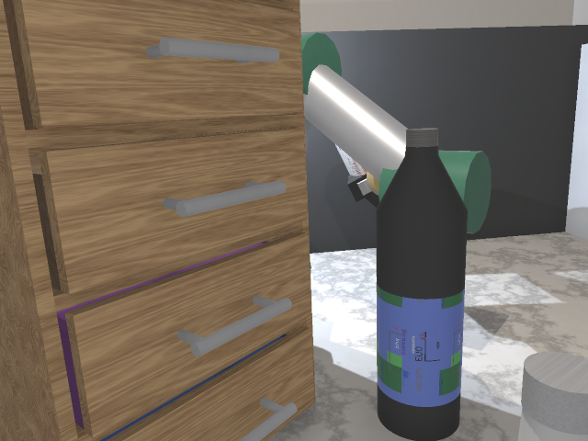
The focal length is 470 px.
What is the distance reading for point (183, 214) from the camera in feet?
1.067

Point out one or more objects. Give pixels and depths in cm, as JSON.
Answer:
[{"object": "bottle", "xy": [420, 295], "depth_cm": 44.7}]

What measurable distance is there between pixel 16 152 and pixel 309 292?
1.010 ft

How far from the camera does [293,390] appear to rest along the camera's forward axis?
0.499 m

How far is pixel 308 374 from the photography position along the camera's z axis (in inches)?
20.34

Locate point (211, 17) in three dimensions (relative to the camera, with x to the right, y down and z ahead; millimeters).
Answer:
(-63, -156, 364)

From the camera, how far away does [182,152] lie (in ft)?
1.173

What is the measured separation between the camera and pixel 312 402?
0.530 metres

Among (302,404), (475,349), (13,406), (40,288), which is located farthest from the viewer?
(475,349)

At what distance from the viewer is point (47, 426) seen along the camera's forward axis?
0.336m

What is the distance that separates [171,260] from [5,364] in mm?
156

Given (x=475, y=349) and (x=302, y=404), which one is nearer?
(x=302, y=404)

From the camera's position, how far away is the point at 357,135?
0.620m

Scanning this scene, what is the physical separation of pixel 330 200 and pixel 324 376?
0.557m

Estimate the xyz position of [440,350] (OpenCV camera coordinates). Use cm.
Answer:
(14.2, 12.6, 45.9)

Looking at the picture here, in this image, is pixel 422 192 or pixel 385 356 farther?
pixel 385 356

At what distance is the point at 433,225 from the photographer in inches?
16.93

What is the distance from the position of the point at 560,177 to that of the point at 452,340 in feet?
2.958
